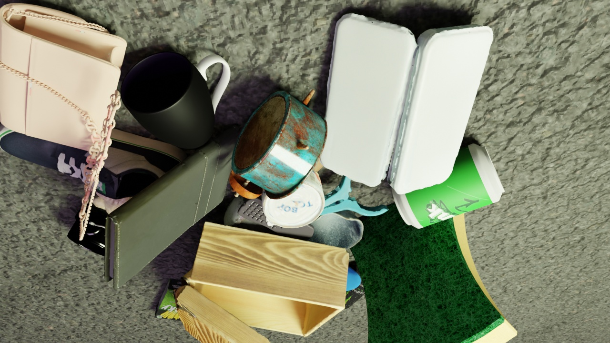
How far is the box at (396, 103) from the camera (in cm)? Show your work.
Edges: (426, 30), (402, 193)
Actual span ≈ 19.1 cm
Span in pixels = √((426 − 402)² + (193 − 30)²) = 165 px
Focal length ≈ 440 px
Depth = focal length × actual span / span in pixels = 440 × 19.1 / 165 = 50.9 cm
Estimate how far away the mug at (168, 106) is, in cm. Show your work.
Edges: (120, 86), (227, 85)
Actual span ≈ 12.3 cm
Span in pixels = √((227 − 120)² + (86 − 85)²) = 107 px
Depth = focal length × actual span / span in pixels = 440 × 12.3 / 107 = 50.6 cm
